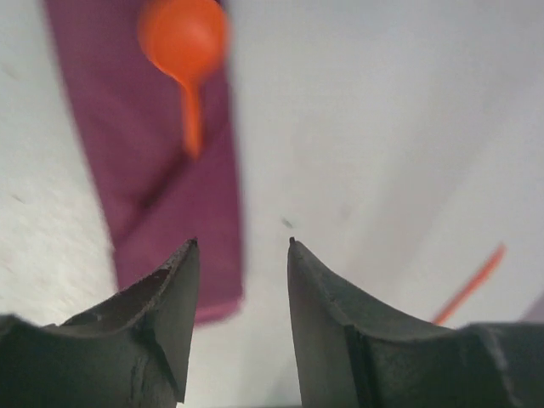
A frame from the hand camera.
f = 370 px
The range from the camera to point (186, 154) is 21.4 centimetres.
From point (342, 101) to the orange spoon near (183, 38) it is 11.7 centimetres.
Checking the orange spoon near (183, 38) against the slim straight orange utensil near (470, 285), the one with less depth is the orange spoon.
The distance between the lens and point (247, 170) is 25.4 centimetres.
Between point (342, 101) and point (541, 156), the nearer to the camera turns out to be point (342, 101).
Depth comparison of point (273, 274) and point (114, 227): the farther is point (273, 274).
The image puts point (458, 143) at a depth of 29.7 centimetres.
